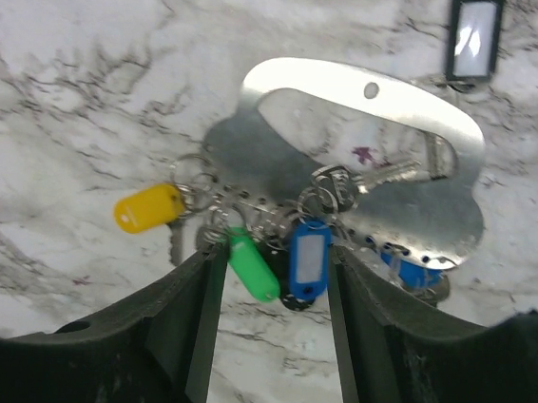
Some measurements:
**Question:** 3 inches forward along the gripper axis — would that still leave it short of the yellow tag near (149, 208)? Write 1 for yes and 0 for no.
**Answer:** 0

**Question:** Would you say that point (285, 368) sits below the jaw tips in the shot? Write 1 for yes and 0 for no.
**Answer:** 1

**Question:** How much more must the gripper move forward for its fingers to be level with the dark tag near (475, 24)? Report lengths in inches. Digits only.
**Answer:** 3.3

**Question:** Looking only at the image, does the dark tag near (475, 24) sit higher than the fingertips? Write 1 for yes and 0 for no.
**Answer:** 1

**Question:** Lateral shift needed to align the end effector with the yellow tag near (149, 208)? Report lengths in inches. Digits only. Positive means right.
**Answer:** -2.8

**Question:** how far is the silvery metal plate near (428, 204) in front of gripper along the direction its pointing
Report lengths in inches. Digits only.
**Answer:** 1.7

